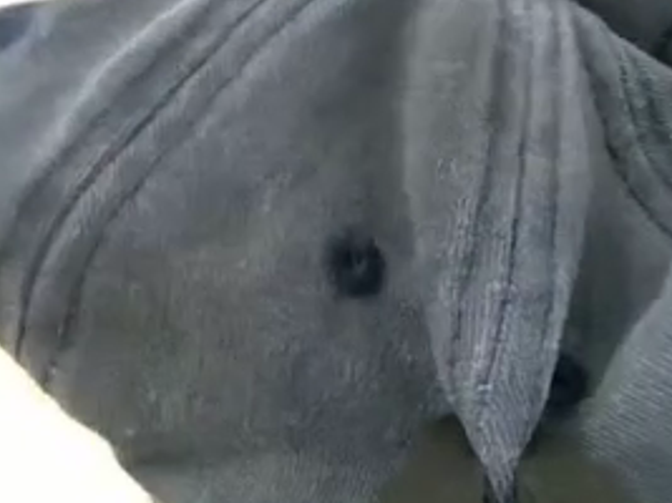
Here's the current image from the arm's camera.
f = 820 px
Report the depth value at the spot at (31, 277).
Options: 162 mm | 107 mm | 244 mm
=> 107 mm
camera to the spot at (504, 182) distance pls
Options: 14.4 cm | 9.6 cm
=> 9.6 cm
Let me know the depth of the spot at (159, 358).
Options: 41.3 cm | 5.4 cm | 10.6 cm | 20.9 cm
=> 10.6 cm
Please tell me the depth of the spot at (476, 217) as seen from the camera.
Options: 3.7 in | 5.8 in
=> 3.7 in
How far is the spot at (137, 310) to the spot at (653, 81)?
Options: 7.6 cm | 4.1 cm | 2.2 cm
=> 7.6 cm
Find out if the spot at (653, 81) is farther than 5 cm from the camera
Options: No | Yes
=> Yes
